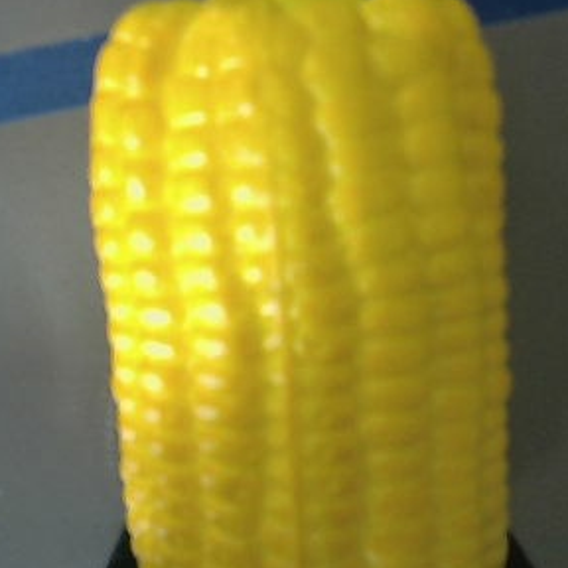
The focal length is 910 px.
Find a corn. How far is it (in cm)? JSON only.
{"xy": [298, 144], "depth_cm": 9.5}
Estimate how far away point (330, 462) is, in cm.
10.1
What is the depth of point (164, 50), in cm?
10.1
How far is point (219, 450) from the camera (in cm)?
10.3
